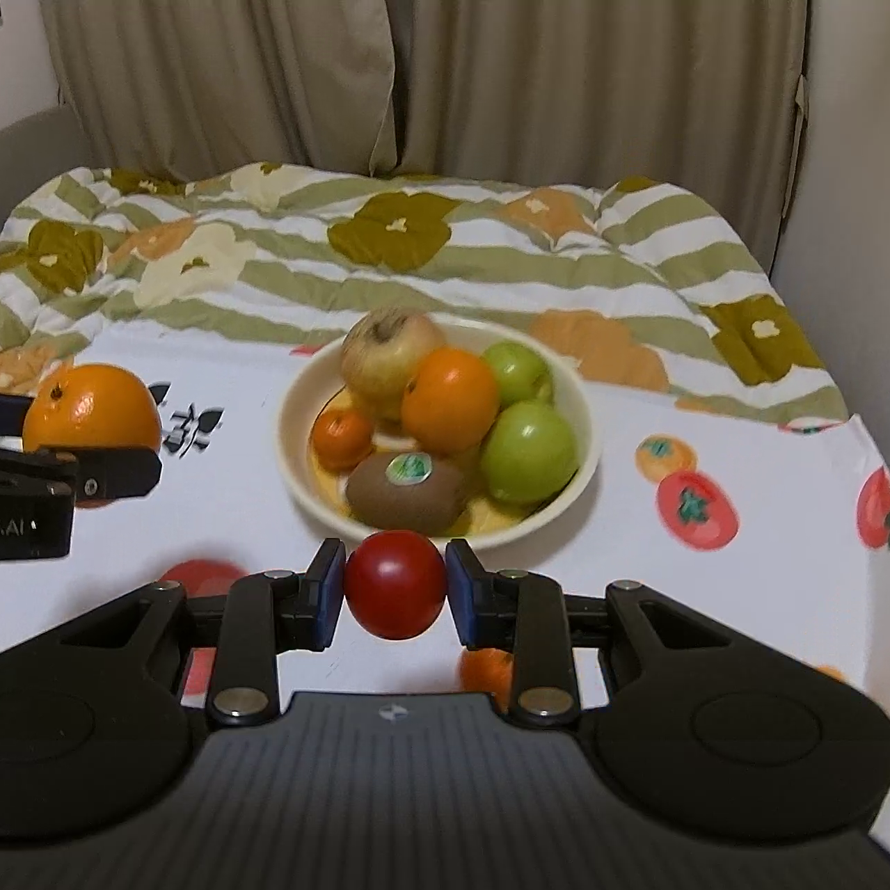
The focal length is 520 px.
Q: What's the orange at <451, 400>'s width, in centimeters? Leave out the unit.
A: 4.8
Q: camera to the green fruit at <528, 460> distance pls
Report lengths in centimeters. Leave out the unit.
A: 26.4
